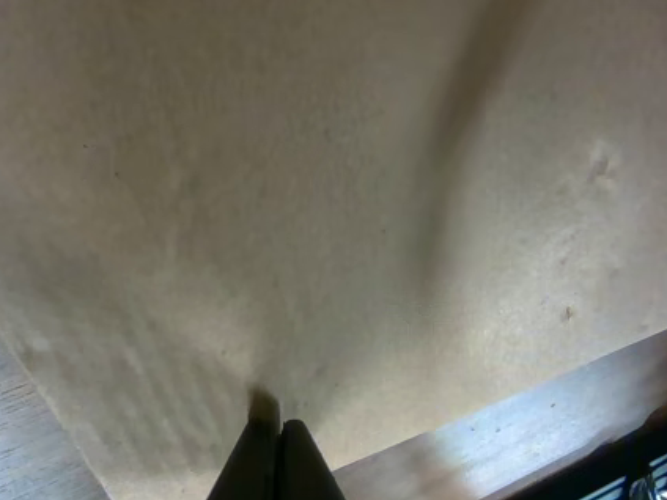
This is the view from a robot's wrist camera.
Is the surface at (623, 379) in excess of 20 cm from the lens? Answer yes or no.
yes

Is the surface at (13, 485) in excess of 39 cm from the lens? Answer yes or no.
no

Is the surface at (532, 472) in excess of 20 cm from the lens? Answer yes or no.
yes

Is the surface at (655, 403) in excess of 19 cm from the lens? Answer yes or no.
yes

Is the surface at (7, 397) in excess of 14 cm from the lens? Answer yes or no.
yes

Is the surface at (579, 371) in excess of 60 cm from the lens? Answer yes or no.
no

